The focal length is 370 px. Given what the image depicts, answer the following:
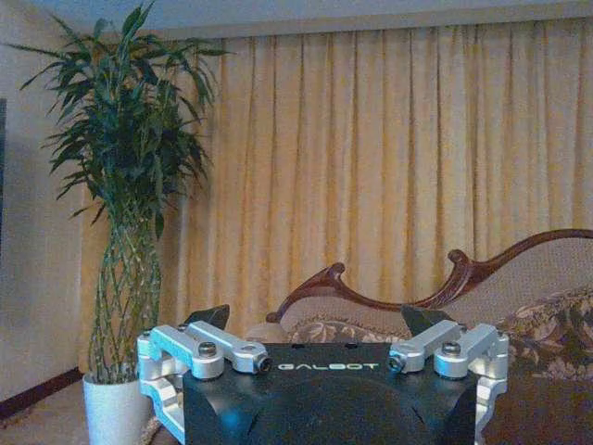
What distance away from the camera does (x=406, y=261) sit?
2.230m

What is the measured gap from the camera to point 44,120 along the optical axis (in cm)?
222.0

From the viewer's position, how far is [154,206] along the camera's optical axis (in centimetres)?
176.7

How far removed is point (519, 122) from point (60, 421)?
312.9 centimetres

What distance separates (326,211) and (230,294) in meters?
0.834

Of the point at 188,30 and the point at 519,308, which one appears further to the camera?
the point at 188,30

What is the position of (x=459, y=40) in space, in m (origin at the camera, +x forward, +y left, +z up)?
(2.224, -0.991, 1.144)

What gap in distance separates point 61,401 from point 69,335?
1.433 feet

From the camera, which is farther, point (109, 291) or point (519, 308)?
point (109, 291)

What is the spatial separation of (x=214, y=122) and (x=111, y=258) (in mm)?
1155

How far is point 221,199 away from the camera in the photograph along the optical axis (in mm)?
2420

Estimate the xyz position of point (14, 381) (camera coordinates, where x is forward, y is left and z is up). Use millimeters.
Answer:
(2053, 1612, -882)

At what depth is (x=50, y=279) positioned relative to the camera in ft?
7.507

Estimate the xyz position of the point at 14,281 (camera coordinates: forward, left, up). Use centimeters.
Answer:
(205.4, 161.4, -31.3)

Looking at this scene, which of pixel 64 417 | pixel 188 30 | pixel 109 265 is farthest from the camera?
pixel 188 30

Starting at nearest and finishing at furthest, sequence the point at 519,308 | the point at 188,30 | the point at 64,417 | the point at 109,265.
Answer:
the point at 519,308 → the point at 109,265 → the point at 64,417 → the point at 188,30

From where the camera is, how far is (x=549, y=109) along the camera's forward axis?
217.2cm

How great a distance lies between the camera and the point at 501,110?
7.245 feet

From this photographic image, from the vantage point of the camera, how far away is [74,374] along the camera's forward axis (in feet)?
8.069

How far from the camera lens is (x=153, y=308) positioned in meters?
1.809

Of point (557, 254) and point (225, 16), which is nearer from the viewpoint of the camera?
point (557, 254)

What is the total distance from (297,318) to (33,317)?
1663 millimetres

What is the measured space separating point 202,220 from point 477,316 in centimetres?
170.9
